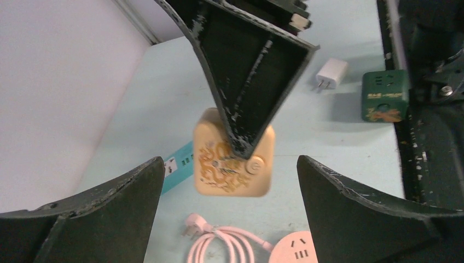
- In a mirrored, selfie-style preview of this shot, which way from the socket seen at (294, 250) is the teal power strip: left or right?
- right
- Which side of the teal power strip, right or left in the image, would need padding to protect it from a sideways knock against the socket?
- right
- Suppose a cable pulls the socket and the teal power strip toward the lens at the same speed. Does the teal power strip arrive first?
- no
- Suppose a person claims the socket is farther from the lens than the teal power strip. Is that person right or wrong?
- wrong
